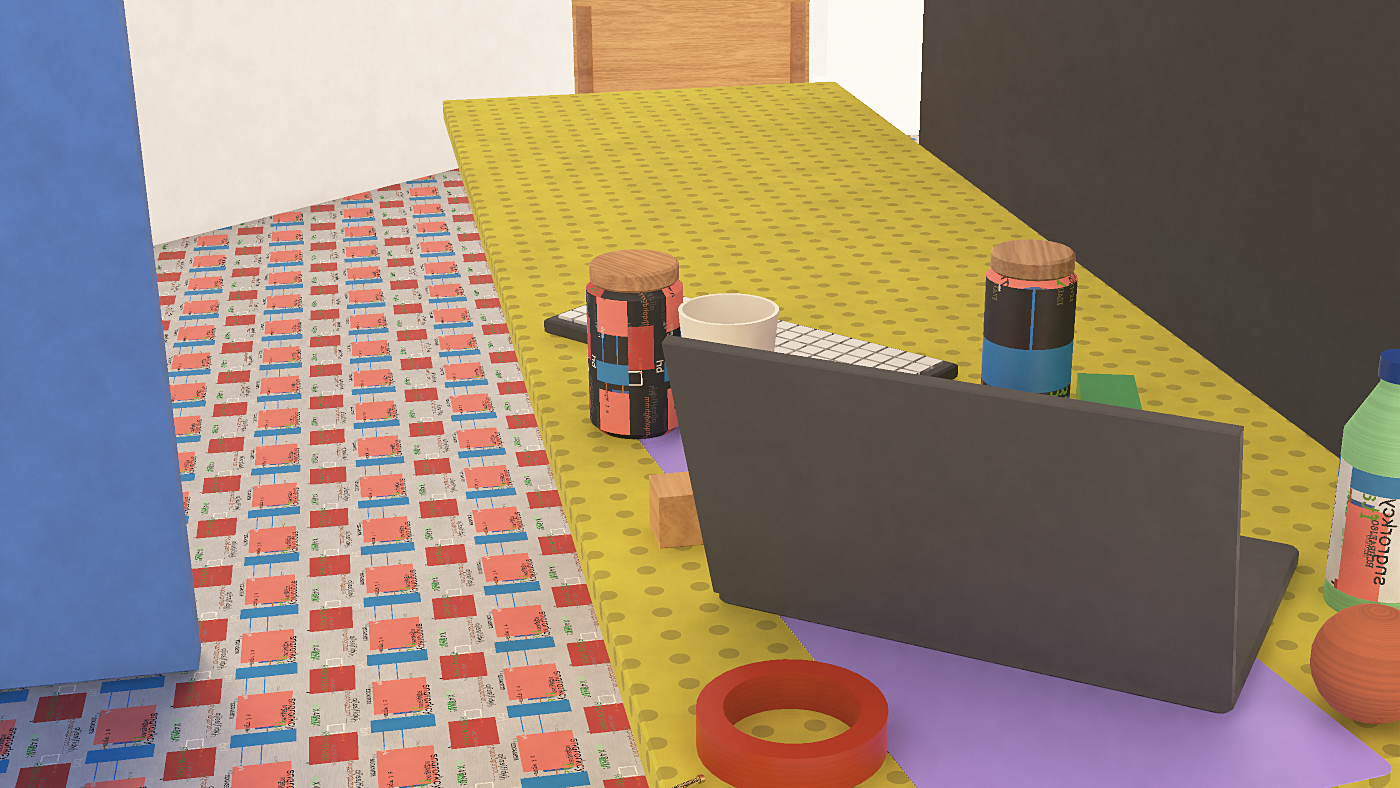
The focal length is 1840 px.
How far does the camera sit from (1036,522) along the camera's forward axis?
1.014 metres

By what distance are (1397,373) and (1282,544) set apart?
0.166 meters

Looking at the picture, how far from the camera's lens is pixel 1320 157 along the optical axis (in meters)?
1.649

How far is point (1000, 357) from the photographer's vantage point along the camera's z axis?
1393mm

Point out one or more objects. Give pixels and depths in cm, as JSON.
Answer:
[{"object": "jar", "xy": [1030, 317], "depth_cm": 137.1}, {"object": "laptop", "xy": [979, 520], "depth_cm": 103.3}]

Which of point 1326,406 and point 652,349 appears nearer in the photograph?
point 652,349

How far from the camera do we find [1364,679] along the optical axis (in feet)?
3.289

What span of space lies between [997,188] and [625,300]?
119.9cm

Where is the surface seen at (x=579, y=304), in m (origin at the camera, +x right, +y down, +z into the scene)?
(-0.115, -0.085, 1.754)

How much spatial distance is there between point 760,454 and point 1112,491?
0.210m

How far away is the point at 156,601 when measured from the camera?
2.647 meters

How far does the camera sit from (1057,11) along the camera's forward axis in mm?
2224

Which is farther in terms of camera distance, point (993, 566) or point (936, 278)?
point (936, 278)

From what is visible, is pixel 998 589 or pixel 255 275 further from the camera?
pixel 255 275

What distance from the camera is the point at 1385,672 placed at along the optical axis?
3.276 ft

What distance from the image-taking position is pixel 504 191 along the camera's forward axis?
7.055 ft

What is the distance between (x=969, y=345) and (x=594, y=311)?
0.393 meters

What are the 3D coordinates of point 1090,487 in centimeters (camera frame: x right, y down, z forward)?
(20.8, 5.0, 98.1)
